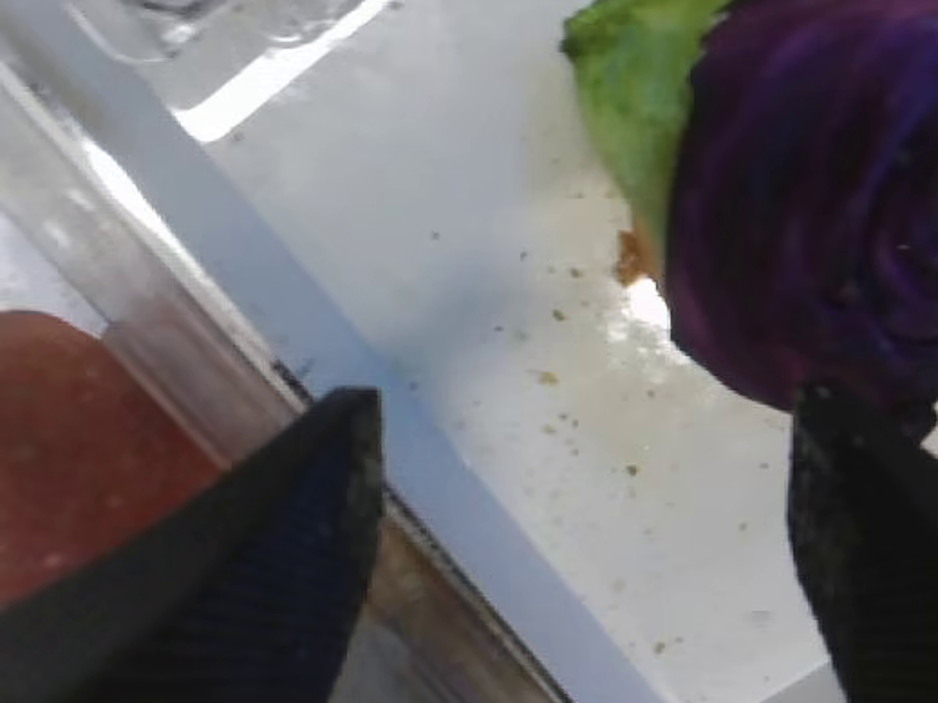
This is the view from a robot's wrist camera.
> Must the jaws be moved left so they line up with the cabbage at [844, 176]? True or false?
False
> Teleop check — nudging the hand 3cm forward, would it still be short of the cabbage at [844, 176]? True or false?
True
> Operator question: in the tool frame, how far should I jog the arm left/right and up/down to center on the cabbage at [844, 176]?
Right 4.9cm / up 2.2cm
